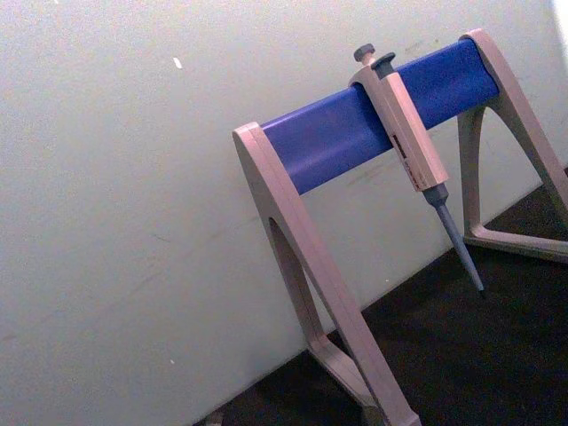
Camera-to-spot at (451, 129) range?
Around 45.7 cm.
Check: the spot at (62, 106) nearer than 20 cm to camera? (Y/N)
N
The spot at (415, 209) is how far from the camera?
45.8 cm.
